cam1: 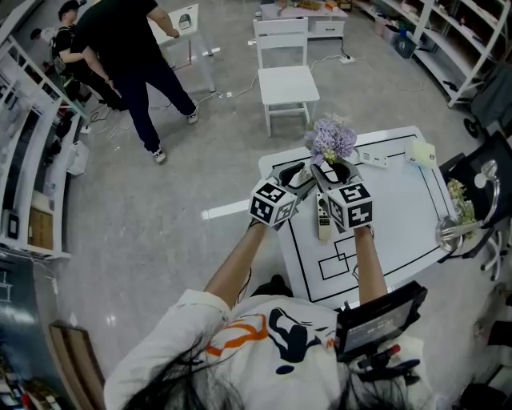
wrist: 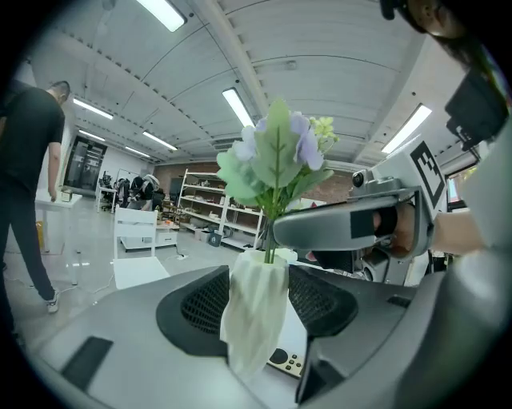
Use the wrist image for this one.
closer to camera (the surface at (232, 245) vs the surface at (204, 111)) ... The surface at (204, 111).
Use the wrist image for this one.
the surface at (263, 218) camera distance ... 9.7 feet.
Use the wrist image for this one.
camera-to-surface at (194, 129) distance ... 8.8 feet.
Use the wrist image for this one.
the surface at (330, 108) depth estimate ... 4.8 feet.
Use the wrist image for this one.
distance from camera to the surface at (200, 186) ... 11.1 feet.
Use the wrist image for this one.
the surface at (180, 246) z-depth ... 7.1 feet.
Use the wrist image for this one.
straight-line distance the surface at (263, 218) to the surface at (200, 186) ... 6.8 feet.
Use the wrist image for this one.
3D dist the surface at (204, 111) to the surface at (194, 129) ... 2.7 feet.
